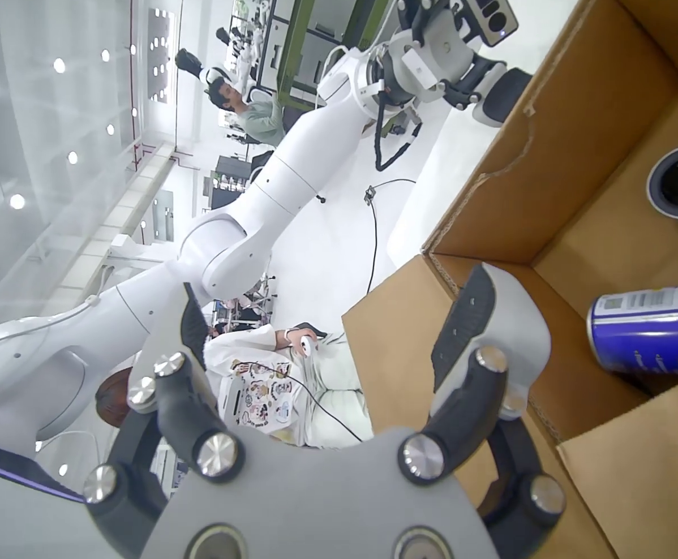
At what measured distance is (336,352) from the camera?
929 millimetres

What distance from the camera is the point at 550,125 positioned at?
19.9 centimetres

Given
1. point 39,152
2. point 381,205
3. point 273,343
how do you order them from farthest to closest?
point 39,152 → point 381,205 → point 273,343

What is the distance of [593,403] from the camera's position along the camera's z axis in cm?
20.0

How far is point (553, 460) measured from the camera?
6.19 inches

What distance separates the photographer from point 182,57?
214.2 centimetres

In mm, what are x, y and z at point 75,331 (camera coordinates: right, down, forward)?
(-330, 65, 313)

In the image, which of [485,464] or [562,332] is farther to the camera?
[562,332]

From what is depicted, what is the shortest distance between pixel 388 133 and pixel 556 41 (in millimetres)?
1534

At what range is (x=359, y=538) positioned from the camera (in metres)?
0.047

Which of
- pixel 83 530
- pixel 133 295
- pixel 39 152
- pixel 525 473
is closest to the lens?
pixel 525 473

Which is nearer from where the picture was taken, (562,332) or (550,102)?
(550,102)

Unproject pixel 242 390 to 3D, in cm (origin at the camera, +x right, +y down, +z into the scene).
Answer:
(-34.7, 39.3, 95.0)

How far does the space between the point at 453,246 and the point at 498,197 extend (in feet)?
0.195

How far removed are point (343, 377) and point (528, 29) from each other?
35.56 inches

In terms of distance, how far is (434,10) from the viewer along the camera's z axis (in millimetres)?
202

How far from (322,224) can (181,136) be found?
4985 millimetres

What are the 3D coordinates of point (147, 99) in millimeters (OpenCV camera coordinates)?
(-3941, -3677, 5073)

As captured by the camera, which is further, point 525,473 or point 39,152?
point 39,152

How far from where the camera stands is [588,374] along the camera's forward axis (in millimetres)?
223

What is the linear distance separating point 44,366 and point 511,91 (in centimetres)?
56.9

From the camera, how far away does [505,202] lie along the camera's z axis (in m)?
0.246

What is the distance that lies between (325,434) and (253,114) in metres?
2.210
